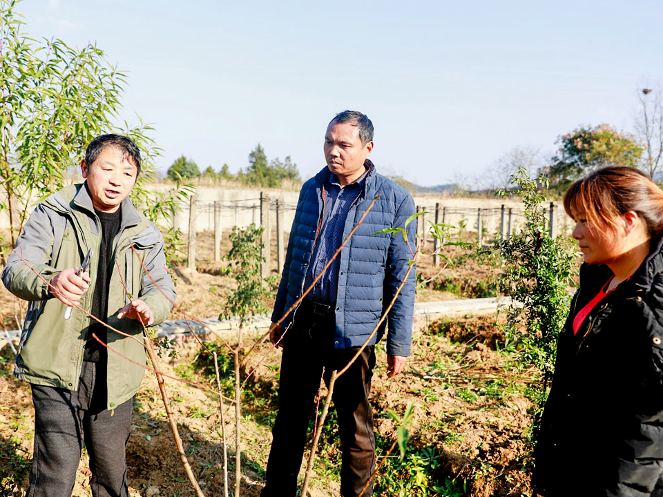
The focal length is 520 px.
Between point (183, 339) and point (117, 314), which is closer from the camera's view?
point (117, 314)

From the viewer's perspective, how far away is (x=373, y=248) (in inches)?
97.5

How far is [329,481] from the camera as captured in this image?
3.18 m

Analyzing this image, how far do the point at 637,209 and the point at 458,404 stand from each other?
2.72 metres

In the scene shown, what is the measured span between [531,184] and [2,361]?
4.09 metres

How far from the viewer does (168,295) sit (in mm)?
2084

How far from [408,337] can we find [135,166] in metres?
1.47

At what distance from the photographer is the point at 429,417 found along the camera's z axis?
11.9 ft

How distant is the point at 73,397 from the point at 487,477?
7.40 ft

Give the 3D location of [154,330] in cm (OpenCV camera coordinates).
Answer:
(-143, 66, 419)

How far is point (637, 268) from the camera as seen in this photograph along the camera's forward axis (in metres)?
1.47

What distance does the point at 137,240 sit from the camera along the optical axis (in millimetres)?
2008

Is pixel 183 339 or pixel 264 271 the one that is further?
pixel 264 271

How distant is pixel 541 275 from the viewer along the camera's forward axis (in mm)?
2793

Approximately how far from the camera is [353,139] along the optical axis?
244 centimetres

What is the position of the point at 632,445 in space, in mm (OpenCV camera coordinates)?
(775, 507, 1335)

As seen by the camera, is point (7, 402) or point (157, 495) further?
point (7, 402)

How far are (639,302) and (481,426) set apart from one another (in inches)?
92.3

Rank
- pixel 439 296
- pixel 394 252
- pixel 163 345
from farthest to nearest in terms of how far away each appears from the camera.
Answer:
pixel 439 296 > pixel 163 345 > pixel 394 252

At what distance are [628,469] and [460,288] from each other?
7147 millimetres

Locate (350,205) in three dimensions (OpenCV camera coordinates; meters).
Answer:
(0.09, -0.21, 2.52)

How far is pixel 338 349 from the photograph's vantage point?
245cm

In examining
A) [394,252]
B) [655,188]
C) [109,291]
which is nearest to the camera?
[655,188]
